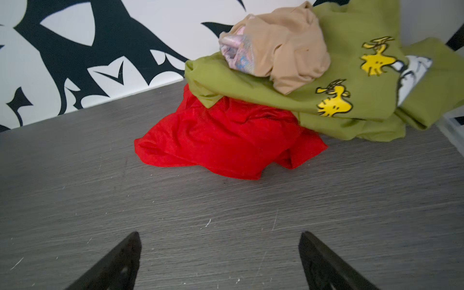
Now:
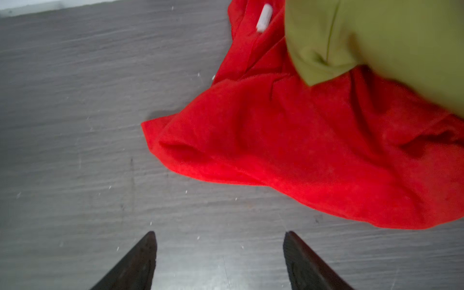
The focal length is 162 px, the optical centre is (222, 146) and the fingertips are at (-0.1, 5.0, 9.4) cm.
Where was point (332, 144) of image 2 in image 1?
[216, 131]
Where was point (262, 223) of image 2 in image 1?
[192, 188]
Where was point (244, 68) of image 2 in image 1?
[184, 108]
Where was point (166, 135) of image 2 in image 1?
[142, 139]
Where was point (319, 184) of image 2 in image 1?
[210, 151]
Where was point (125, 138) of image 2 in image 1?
[126, 151]
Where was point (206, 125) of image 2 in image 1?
[161, 132]
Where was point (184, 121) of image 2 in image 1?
[151, 131]
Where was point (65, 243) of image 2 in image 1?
[78, 213]
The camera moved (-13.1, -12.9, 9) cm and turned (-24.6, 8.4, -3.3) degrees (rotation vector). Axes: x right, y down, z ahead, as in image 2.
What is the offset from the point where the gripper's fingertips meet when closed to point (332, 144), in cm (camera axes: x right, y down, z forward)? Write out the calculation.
Match in image 1: (216, 131)
Lens distortion: small
Without the rotation = (216, 131) rotated by (24.6, -8.4, 3.3) degrees = (192, 51)
Disparity in x = 192 - 332 = -140 px
Pixels from centre = 192 - 222 = -30 px
Depth = (focal length × move right - pixels from centre × move ahead) / disparity = (162 × (-13.1) - (-30) × 9) / (-140) = (-2122.2 - (-270)) / (-140) = -1852.2 / (-140) = 13.2 cm
Right of the camera = (x - centre x) × depth / focal length = (332 - 222) × 13.2 / 162 = 9.0 cm
Down from the camera = (y - centre y) × depth / focal length = (144 - 146) × 13.2 / 162 = -0.2 cm
Offset = (right, down, depth) - fingertips = (9.0, -0.2, 13.2) - (-0.1, 5.0, 9.4) = (9.1, -5.2, 3.8) cm
Between the fingers? no
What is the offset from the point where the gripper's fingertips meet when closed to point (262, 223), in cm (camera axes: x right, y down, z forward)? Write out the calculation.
Match in image 1: (192, 188)
Lens distortion: small
Without the rotation = (192, 188) rotated by (24.6, -8.4, 3.3) degrees = (166, 115)
Disparity in y = 115 - 223 = -108 px
Pixels from centre = 115 - 146 = -31 px
Depth = (focal length × move down - pixels from centre × move ahead) / disparity = (162 × (-12.9) - (-31) × 9) / (-108) = (-2089.8 - (-279)) / (-108) = -1810.8 / (-108) = 16.8 cm
Right of the camera ≈ 4.2 cm
Down from the camera ≈ 7.5 cm
Offset = (right, down, depth) - fingertips = (4.2, 7.5, 16.8) - (-0.1, 5.0, 9.4) = (4.3, 2.5, 7.4) cm
Between the fingers? no
